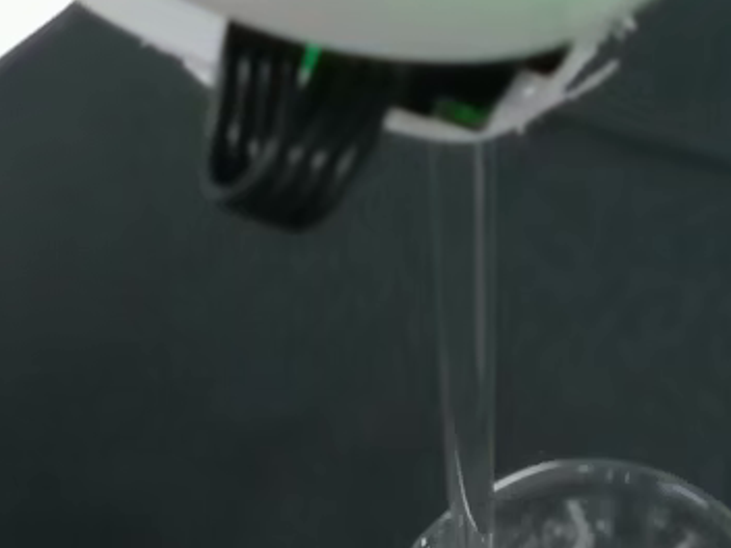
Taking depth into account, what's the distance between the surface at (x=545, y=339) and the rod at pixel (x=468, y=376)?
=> 3.3cm.
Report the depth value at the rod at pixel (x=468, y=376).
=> 41.3cm.
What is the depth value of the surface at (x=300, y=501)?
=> 38.6cm.
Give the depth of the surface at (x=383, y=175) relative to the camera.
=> 49.5cm.
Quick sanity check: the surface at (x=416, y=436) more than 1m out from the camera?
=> No.
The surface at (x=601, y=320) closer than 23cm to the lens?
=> No.
